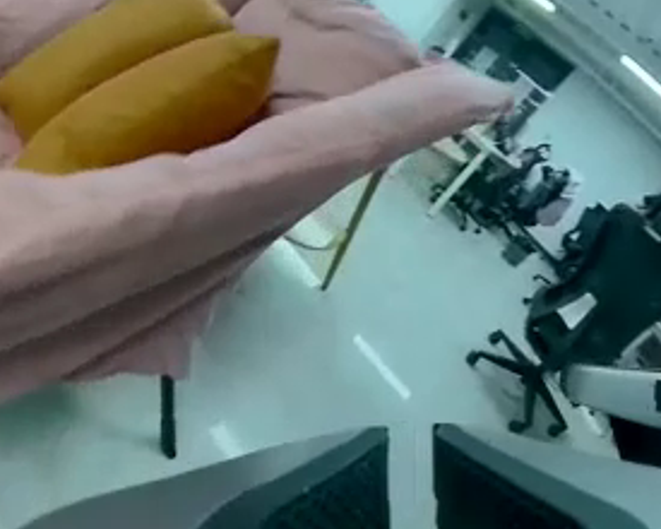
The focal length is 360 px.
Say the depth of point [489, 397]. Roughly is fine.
141 centimeters

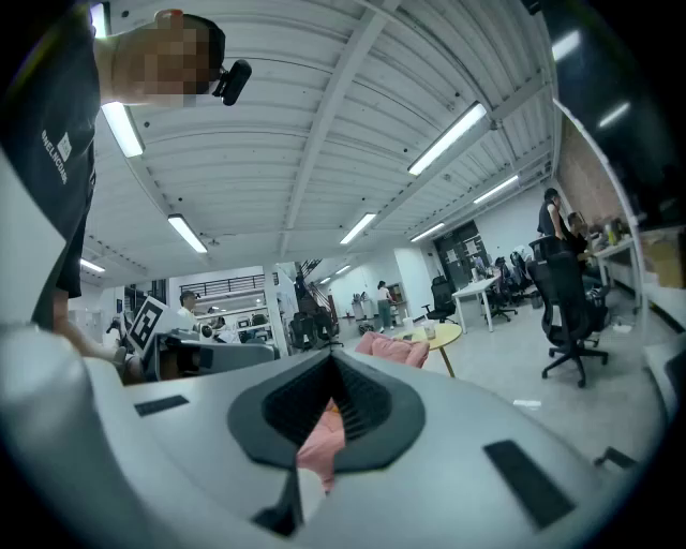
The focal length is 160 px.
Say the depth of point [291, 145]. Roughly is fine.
150 centimeters

